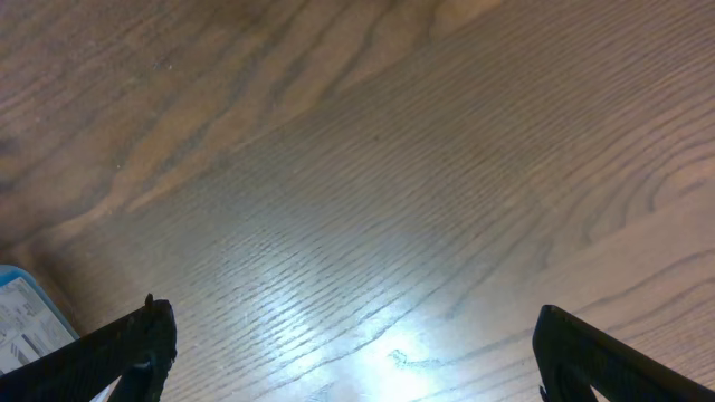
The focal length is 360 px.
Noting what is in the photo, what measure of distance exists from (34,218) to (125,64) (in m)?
0.114

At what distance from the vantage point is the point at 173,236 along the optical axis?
234 mm

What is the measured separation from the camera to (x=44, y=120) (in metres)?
0.214

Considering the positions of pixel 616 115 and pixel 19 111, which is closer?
pixel 19 111

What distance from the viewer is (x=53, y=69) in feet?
0.684

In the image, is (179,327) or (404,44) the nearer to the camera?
(404,44)

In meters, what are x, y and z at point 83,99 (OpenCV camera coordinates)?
(-0.161, -0.059, 0.213)

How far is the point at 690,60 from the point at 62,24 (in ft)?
1.261

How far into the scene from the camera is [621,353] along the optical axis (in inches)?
2.67

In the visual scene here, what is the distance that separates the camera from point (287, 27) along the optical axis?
0.213 meters

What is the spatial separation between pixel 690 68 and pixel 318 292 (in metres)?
0.285

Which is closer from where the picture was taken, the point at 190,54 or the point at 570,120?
the point at 190,54

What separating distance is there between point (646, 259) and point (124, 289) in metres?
0.365

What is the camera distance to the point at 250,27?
0.211 meters

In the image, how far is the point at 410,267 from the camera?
9.80 inches

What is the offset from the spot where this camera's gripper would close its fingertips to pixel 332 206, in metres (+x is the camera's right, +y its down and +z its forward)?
(-0.014, -0.031, 0.142)

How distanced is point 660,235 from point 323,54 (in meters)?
0.266

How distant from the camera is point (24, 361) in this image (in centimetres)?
19.9

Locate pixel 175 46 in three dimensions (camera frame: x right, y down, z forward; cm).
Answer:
(-10.4, -9.0, 21.1)

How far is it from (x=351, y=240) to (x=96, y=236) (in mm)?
164

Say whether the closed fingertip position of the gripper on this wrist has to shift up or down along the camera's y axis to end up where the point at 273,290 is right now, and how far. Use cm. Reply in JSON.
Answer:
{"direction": "down", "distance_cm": 2.7}

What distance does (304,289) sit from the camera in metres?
0.247

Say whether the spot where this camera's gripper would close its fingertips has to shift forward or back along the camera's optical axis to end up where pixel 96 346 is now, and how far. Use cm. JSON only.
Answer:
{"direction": "back", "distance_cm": 2.7}

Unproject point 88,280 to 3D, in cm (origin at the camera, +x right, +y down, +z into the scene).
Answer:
(-17.5, 5.4, 23.6)

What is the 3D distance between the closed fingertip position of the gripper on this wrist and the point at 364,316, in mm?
167
